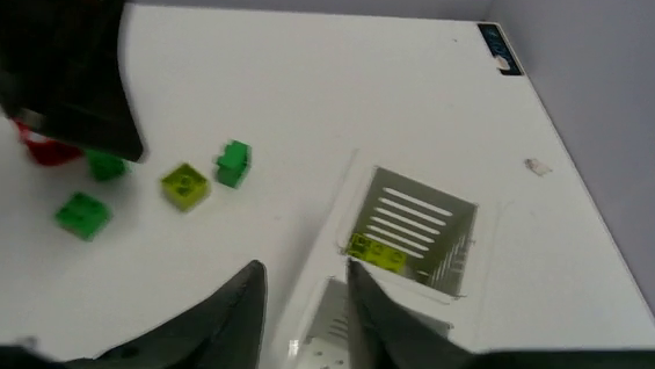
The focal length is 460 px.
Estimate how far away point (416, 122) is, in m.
0.53
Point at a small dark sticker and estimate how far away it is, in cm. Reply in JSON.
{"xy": [495, 41], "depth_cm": 64.2}
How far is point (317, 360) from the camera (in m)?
0.34
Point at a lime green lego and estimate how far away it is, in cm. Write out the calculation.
Position in the image: (183, 186)
Edge pixels: (170, 201), (198, 173)
Span in the image = sqrt((198 - 170)^2 + (201 - 173)^2) = 40 px
Real span: about 3.7 cm
Distance = focal length * real span / span in the image = 460 * 3.7 / 40 = 42.5 cm
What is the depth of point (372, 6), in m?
0.66
